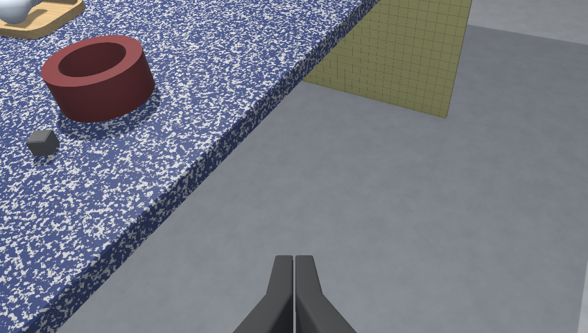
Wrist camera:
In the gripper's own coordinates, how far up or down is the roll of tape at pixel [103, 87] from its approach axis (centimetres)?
4.5 cm up.
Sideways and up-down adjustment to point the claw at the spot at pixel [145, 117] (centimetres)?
16.7 cm to the left, then 1.0 cm up.
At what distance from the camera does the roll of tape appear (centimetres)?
Approximately 45.7 cm.
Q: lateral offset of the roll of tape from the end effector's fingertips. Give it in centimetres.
20.4 cm to the left.
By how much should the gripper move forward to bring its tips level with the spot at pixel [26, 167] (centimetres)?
Approximately 27.5 cm.
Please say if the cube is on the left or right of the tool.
Left.
